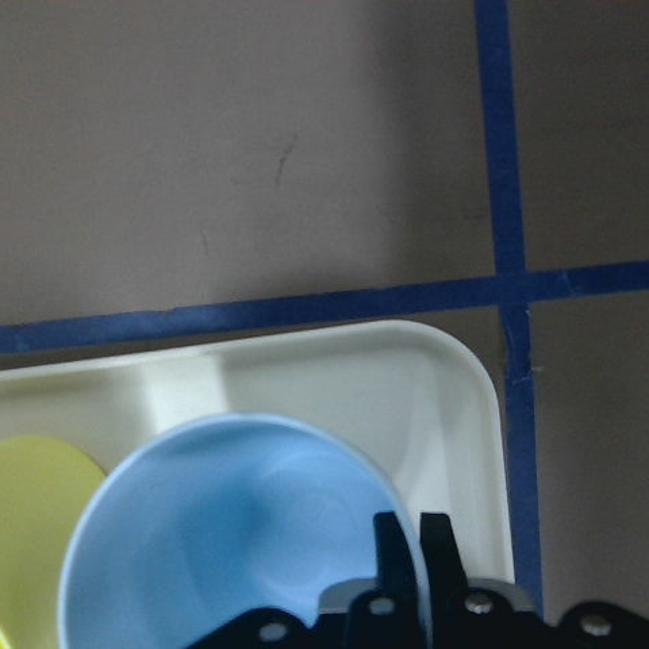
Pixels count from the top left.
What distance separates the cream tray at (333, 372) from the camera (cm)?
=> 21.6
